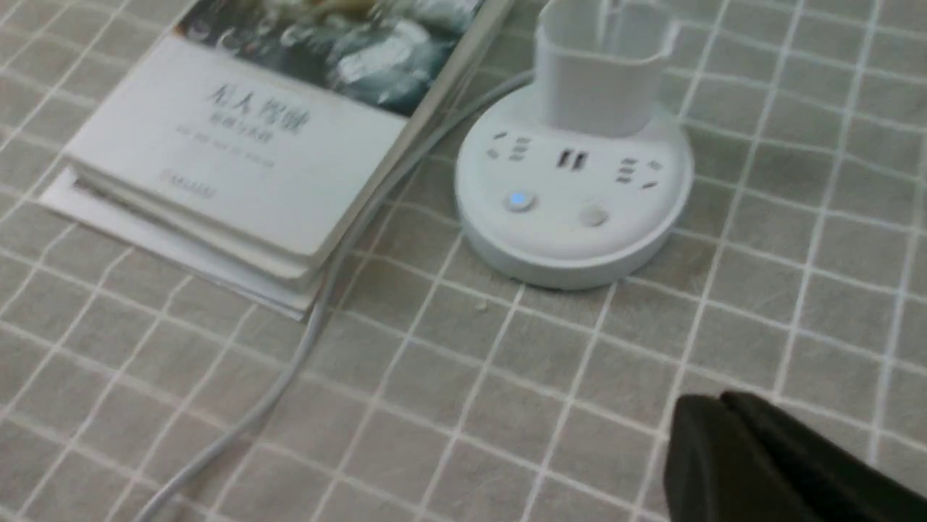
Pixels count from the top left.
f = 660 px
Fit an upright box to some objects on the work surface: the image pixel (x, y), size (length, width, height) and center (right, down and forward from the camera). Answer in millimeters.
- white round power strip: [545, 206]; [132, 117, 35]; [62, -39, 390] mm

